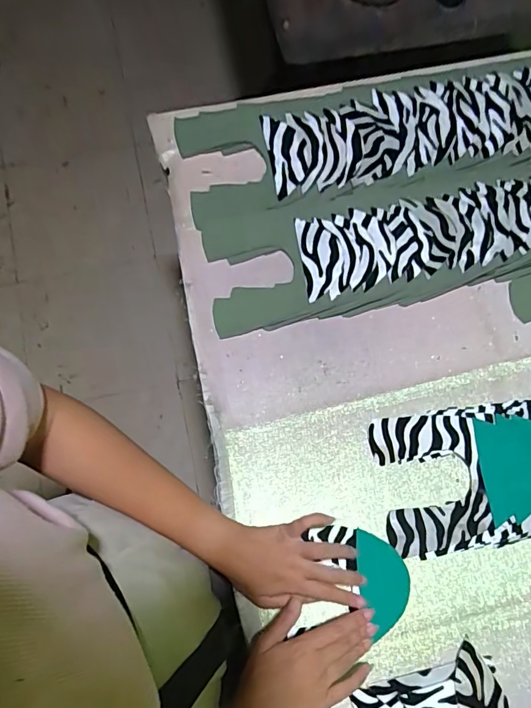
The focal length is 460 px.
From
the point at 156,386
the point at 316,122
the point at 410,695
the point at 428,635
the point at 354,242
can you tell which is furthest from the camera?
the point at 156,386

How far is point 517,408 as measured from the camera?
0.485 meters

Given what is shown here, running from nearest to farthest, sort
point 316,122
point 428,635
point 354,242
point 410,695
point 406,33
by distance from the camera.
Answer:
point 410,695 → point 428,635 → point 354,242 → point 316,122 → point 406,33

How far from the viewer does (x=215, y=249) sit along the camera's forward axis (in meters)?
0.622

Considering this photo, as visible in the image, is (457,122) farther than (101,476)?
Yes

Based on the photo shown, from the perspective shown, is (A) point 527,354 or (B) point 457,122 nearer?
(A) point 527,354

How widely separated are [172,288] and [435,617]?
1.260 m

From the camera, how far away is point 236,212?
2.105 feet

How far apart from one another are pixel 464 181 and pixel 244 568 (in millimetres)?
539

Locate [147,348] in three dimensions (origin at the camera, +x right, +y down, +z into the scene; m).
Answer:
(-0.318, 0.017, 1.434)

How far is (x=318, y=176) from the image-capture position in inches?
25.25

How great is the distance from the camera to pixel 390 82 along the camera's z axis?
26.94 inches

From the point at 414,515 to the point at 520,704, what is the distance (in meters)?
0.214

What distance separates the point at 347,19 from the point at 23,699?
0.848m

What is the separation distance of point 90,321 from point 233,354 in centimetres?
102.9

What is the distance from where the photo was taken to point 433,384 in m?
0.519

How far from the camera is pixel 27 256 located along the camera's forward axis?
1571 millimetres

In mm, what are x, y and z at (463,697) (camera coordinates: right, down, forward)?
(190, 328, 354)

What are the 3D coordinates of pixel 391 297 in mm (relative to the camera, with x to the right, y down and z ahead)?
(157, -58, 567)

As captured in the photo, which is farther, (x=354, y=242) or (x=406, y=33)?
(x=406, y=33)

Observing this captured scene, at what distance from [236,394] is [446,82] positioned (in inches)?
19.36

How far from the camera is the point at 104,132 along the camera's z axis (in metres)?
1.685

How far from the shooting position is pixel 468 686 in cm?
35.8
